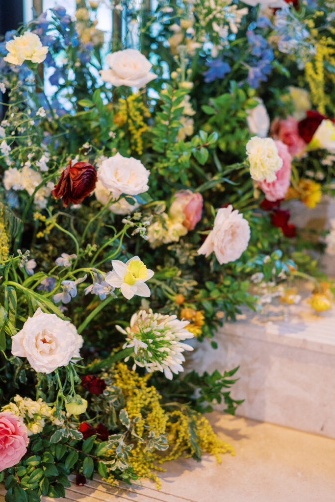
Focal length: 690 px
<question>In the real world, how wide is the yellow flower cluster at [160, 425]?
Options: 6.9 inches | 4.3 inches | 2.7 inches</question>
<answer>6.9 inches</answer>
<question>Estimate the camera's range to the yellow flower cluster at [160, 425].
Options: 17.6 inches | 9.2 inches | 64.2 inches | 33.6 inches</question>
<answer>33.6 inches</answer>
